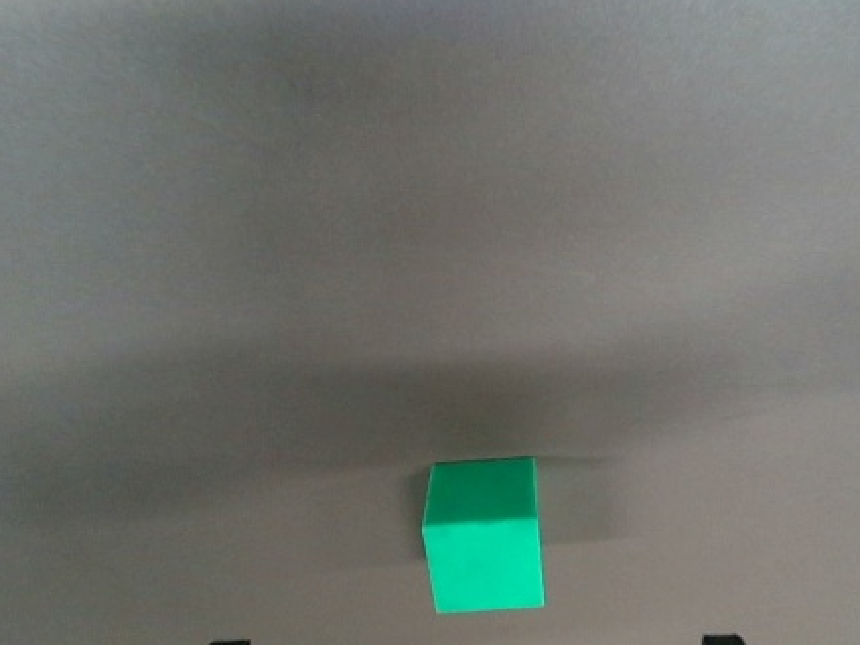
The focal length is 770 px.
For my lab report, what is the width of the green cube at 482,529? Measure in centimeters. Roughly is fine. That'd be about 4 cm.
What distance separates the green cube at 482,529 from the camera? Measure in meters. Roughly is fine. Somewhere near 0.23 m.
